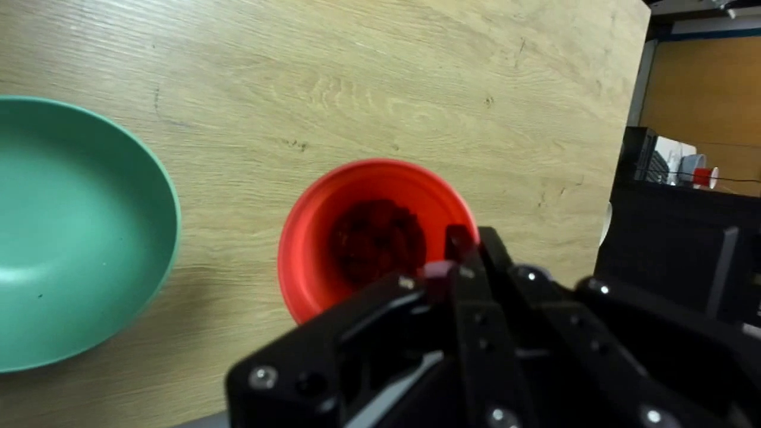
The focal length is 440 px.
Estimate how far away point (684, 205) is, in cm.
113.5
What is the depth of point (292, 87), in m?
0.40
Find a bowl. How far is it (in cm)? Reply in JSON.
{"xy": [65, 238], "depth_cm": 28.3}
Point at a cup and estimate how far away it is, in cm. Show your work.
Position in the image: (308, 249)
Edges: (278, 263), (453, 189)
Apparent size = sqrt((453 - 278)^2 + (263 - 189)^2) = 190 px
True size ≈ 7.5 cm
Depth = focal length * true size / apparent size = 440 * 7.5 / 190 = 17.4 cm
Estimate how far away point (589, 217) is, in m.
0.92
